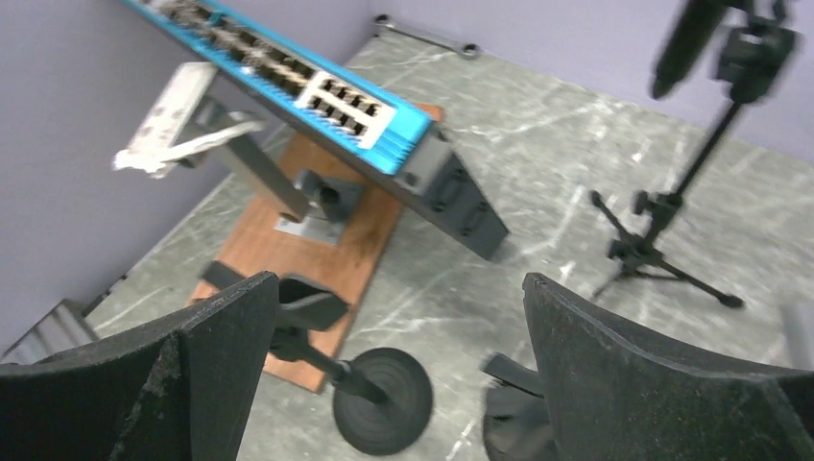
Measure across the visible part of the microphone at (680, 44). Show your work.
True size ~ 2.6 cm
Edges: (670, 38), (699, 56)
Size in pixels = sqrt((699 - 670)**2 + (56 - 38)**2) = 34 px
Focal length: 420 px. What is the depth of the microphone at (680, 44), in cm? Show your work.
Distance = focal length * true size / size in pixels = 420 * 2.6 / 34 = 32.1 cm
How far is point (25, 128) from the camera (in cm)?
46.2
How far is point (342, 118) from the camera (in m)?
0.268
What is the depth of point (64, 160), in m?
0.506
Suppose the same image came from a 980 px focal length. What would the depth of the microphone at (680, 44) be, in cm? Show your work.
Distance = focal length * true size / size in pixels = 980 * 2.6 / 34 = 74.9 cm
